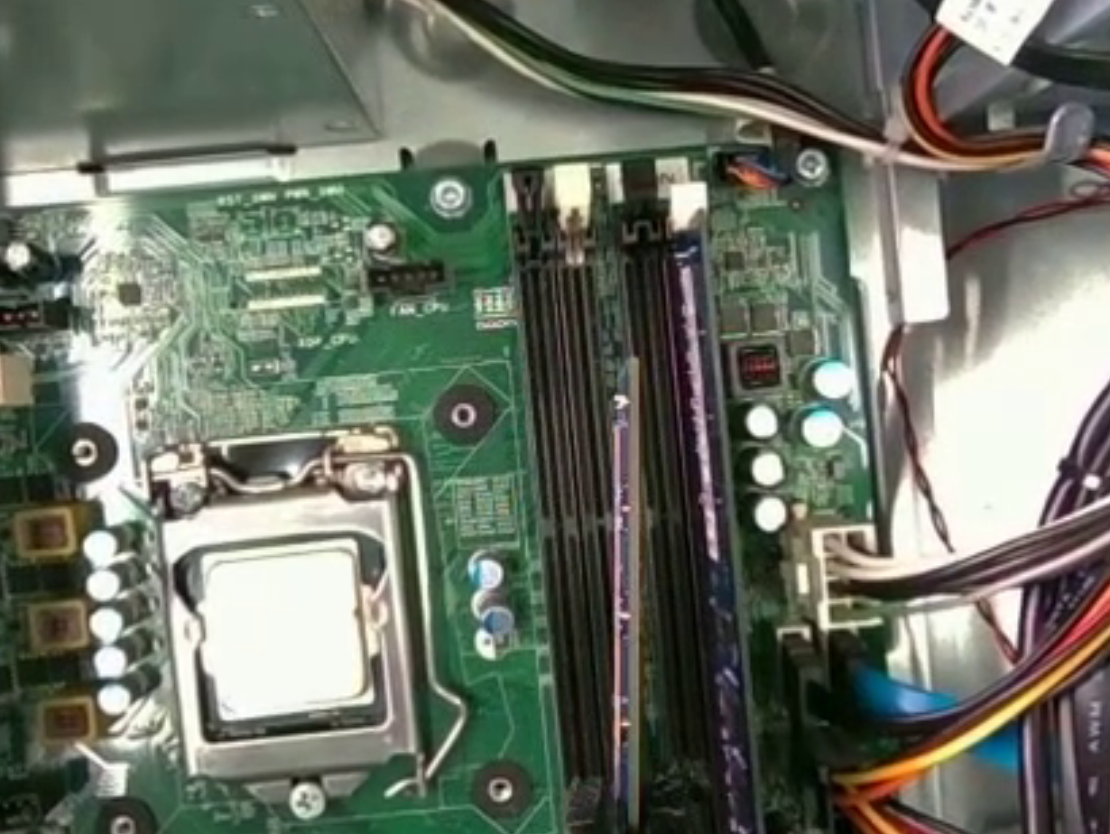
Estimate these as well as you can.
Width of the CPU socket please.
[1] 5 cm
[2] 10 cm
1
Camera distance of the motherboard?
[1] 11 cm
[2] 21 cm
2
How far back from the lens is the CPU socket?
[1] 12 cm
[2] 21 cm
2
